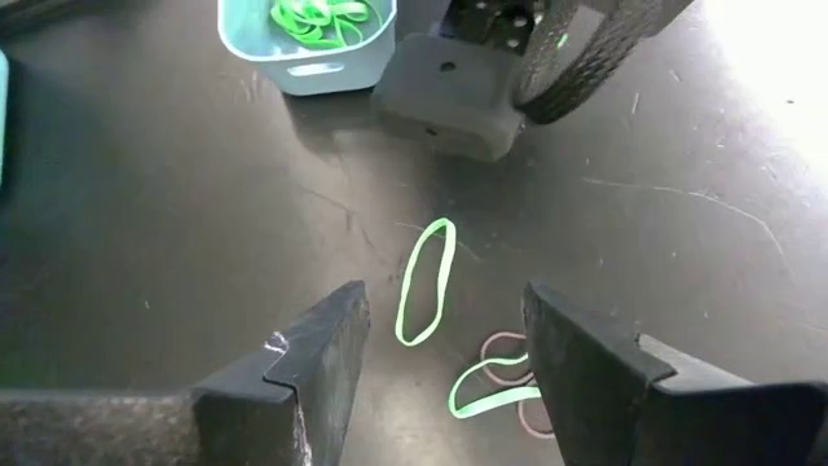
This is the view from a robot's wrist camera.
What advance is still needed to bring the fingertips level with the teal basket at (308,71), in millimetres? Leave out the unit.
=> 174
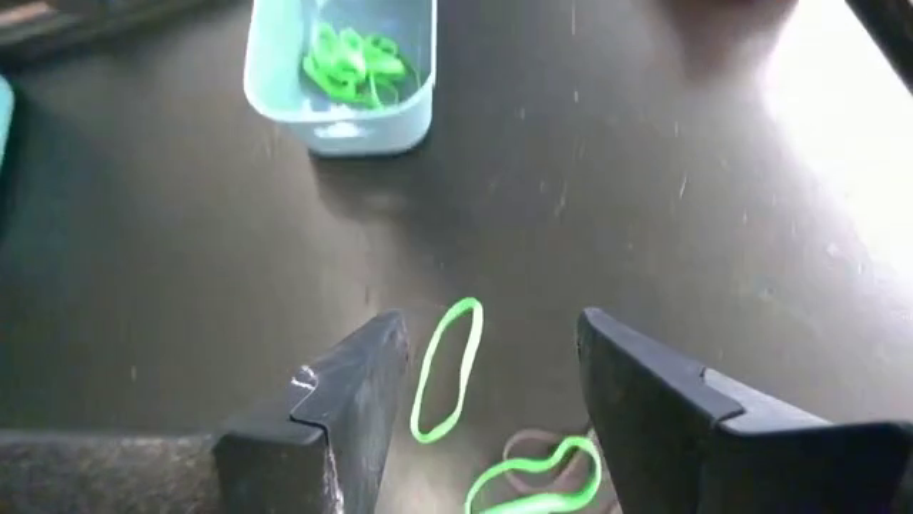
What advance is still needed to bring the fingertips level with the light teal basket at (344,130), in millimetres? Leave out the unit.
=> 169
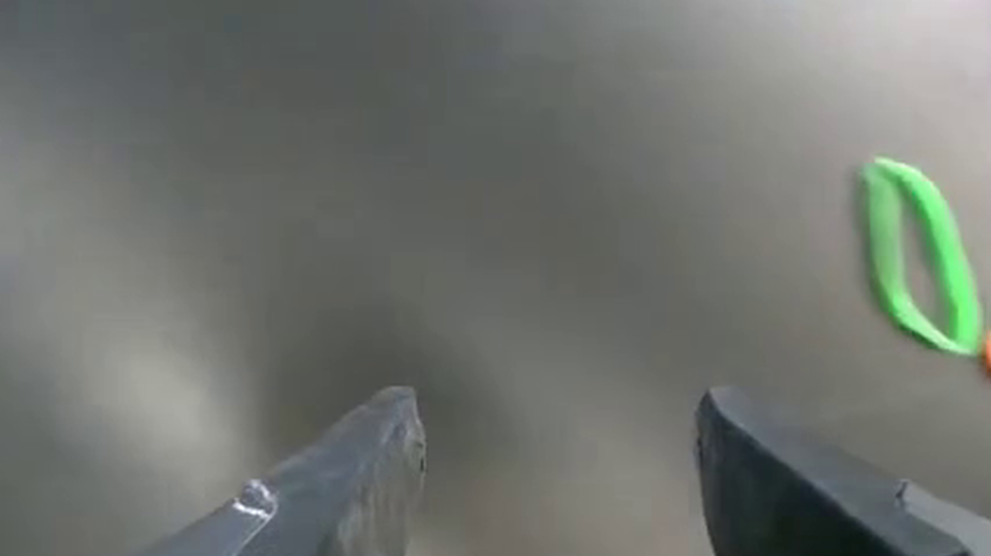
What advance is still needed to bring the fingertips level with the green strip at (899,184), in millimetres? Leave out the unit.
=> 197
